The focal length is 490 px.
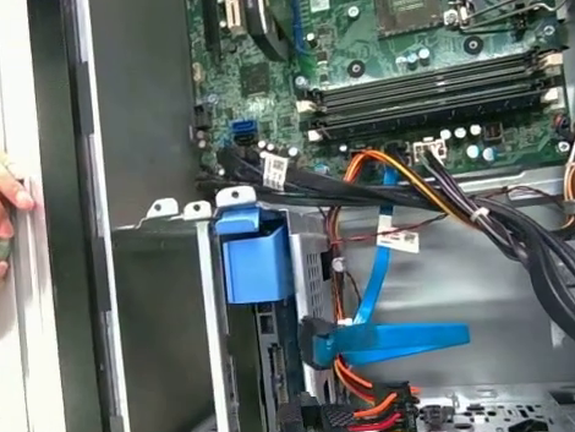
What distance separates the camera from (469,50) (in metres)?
0.316

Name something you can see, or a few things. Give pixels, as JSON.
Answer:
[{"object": "power wire", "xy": [376, 409]}, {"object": "blue cable", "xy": [394, 339]}]

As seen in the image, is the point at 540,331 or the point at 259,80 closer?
the point at 540,331

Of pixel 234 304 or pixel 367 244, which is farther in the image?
pixel 367 244

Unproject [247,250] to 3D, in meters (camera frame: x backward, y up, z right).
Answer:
(-0.200, -0.014, -0.016)

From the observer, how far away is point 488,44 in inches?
12.35

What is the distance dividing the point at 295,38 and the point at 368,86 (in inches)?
2.33

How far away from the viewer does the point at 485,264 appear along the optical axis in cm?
32.4

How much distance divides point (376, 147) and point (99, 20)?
0.181m

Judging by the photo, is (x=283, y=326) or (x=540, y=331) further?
(x=540, y=331)

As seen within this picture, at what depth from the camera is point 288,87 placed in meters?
0.347

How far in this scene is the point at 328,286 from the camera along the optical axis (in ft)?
0.872

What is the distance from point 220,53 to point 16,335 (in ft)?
0.996

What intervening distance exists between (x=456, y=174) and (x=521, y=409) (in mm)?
153

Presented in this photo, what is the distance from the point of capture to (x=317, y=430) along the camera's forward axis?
14.6 cm

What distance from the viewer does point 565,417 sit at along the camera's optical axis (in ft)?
0.839

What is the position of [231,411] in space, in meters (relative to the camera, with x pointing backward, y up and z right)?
(-0.204, -0.084, -0.024)

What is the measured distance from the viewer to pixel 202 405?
305mm
